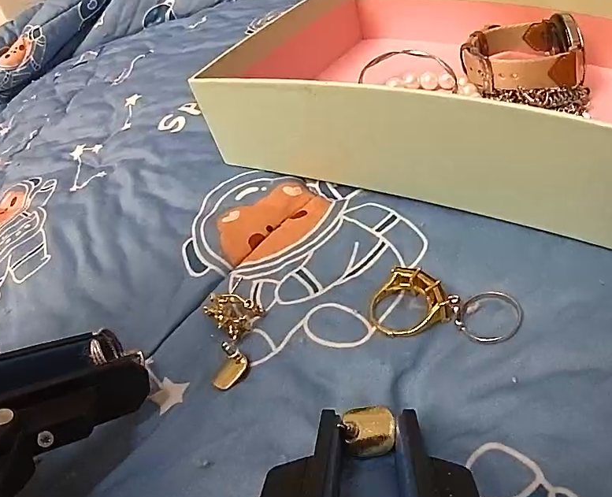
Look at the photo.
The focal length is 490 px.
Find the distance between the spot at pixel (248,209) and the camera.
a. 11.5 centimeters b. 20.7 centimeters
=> b.
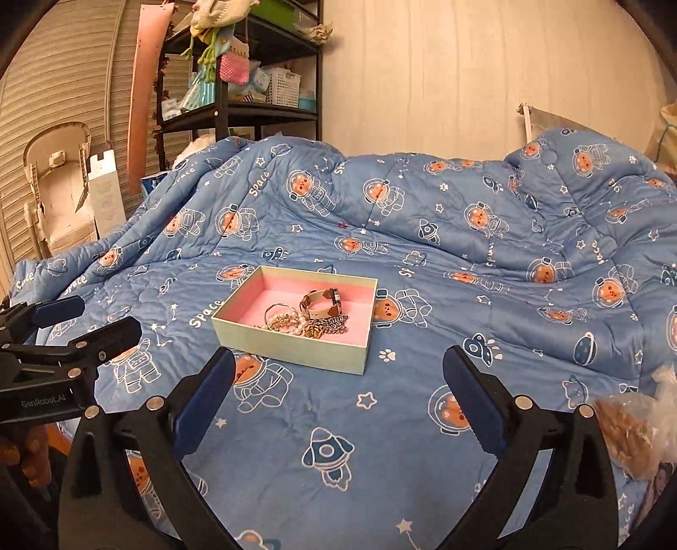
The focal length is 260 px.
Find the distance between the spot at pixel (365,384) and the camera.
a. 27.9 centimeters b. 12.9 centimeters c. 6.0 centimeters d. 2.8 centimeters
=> a.
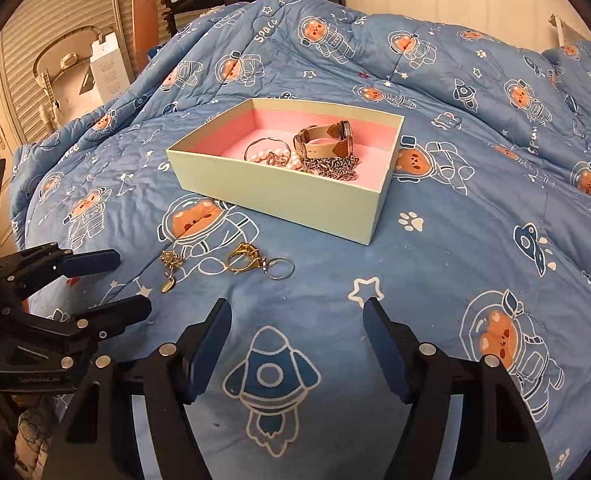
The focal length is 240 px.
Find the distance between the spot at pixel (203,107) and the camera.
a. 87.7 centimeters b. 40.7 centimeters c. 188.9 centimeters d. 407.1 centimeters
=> b.
